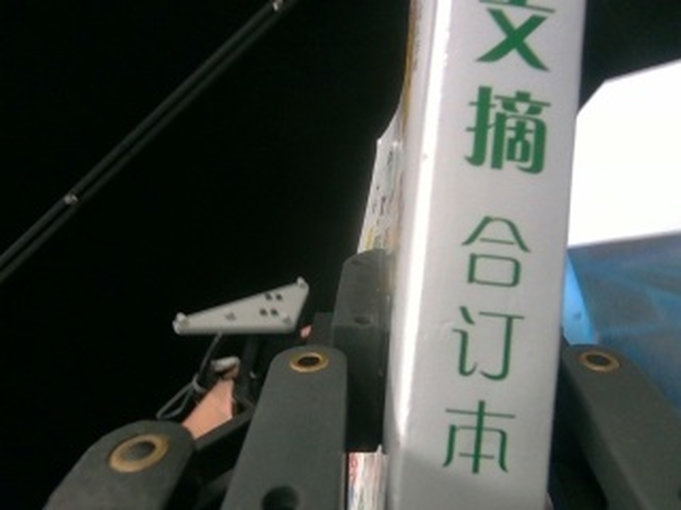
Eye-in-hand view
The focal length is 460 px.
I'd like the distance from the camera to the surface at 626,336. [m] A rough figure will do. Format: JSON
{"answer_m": 0.19}
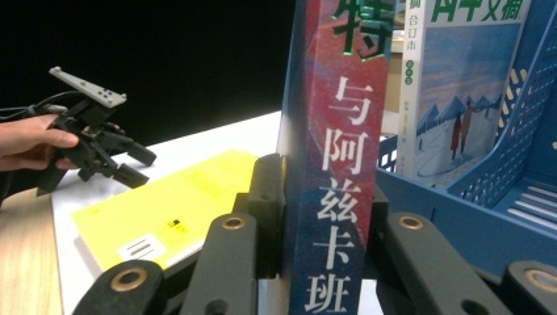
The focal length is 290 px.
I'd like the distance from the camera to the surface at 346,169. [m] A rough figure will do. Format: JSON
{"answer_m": 0.06}
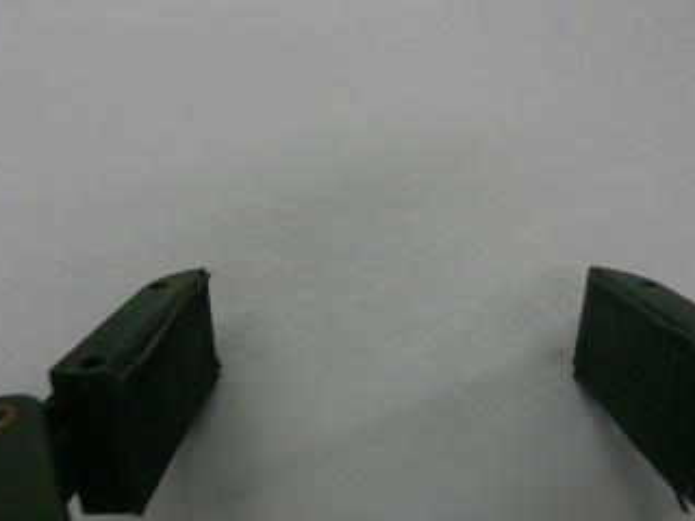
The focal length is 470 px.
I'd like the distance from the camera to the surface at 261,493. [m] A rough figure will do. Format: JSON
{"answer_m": 0.09}
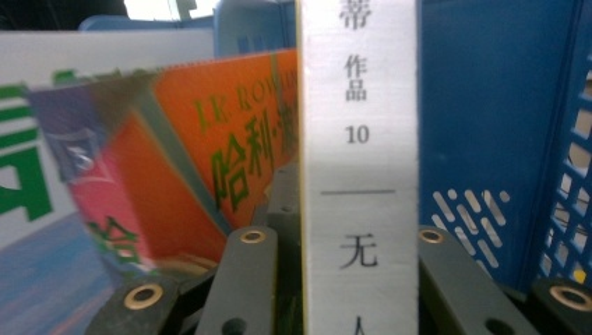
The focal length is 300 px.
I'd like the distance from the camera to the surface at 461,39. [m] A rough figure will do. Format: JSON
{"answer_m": 0.18}
